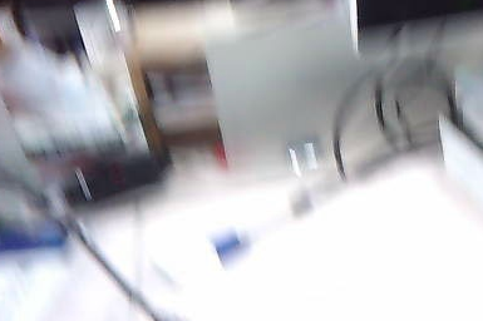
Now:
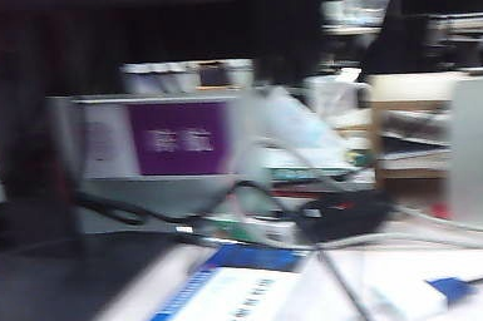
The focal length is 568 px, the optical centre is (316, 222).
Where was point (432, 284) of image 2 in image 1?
[209, 239]
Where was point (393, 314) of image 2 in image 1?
[167, 279]
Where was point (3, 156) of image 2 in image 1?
out of view
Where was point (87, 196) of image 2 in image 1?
out of view
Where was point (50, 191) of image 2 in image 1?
out of view
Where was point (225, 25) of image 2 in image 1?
out of view
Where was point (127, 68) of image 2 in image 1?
out of view
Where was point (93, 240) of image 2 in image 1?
out of view
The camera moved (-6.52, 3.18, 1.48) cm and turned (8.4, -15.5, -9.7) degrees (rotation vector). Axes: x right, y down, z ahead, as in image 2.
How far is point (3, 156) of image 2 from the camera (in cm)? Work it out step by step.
Same point in image 1: out of view, so can't triangulate
Depth ≈ 54.8 cm
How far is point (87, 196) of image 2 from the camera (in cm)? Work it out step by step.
Same point in image 1: out of view, so can't triangulate
Depth ≈ 59.9 cm
